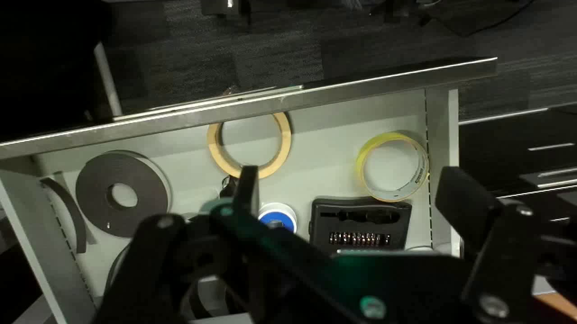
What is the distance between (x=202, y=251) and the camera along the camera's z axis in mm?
113

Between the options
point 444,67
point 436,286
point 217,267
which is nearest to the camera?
point 436,286

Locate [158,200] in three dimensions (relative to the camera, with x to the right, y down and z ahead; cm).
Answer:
(-17.5, 4.9, 44.0)

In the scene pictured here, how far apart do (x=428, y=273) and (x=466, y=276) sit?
12 millimetres

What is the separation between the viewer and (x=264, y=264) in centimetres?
9.1

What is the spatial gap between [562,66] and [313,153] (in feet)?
4.101

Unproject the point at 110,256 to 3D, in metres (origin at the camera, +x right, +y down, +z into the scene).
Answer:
(-0.257, 0.133, 0.473)

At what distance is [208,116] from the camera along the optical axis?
1.166 feet

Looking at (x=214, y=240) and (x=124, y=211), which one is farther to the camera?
(x=124, y=211)

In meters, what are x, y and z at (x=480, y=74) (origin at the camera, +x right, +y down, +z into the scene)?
(0.198, -0.093, 0.344)

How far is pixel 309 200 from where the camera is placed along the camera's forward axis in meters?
0.448

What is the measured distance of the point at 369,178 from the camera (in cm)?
43.8

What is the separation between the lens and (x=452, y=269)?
0.089 metres

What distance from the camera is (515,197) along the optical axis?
58.3cm

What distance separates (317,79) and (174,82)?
1.724 feet

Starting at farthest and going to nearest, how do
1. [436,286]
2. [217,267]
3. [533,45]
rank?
[533,45] → [217,267] → [436,286]

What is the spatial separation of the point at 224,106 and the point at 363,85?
14.8 cm

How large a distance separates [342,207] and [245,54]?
905mm

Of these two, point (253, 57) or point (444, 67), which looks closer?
point (444, 67)

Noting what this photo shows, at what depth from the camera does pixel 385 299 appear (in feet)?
0.233

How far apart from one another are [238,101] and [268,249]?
0.931ft

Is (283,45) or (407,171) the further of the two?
(283,45)

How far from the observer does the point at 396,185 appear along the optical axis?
440mm
